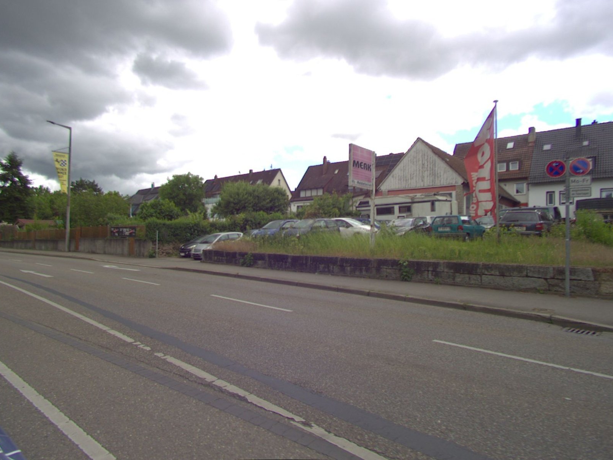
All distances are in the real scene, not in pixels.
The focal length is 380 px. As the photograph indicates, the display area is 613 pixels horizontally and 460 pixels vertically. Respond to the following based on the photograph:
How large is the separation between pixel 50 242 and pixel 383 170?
4024cm

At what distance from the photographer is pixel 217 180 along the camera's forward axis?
3045 inches

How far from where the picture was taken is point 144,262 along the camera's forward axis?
22.0m

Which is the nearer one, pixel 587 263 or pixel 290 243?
pixel 587 263

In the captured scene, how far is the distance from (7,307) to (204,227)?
20.9m

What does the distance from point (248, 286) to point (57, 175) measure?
30.5 m

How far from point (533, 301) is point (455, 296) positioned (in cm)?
157

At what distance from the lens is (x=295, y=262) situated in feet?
50.0

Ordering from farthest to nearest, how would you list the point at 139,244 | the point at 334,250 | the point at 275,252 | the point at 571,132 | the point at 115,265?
the point at 571,132
the point at 139,244
the point at 115,265
the point at 275,252
the point at 334,250

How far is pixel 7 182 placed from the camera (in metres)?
53.0

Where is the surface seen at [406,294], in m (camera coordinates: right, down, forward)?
(2.40, 1.50, 9.33)

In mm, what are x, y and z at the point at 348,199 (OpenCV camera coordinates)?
(4663, -3267, 42803)

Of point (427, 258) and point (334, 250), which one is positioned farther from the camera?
point (334, 250)

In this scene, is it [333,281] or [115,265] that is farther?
[115,265]

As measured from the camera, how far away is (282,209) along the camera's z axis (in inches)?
1519

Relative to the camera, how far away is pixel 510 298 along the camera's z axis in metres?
8.88

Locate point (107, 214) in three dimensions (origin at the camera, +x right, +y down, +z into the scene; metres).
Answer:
(-23.51, -1.72, 43.84)

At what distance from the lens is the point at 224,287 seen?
11137mm

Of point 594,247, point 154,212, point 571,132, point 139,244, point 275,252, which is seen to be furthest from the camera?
point 571,132

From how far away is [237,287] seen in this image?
1120 cm

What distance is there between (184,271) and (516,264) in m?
12.6

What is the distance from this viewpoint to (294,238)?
1700 cm

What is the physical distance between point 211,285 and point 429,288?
20.9ft
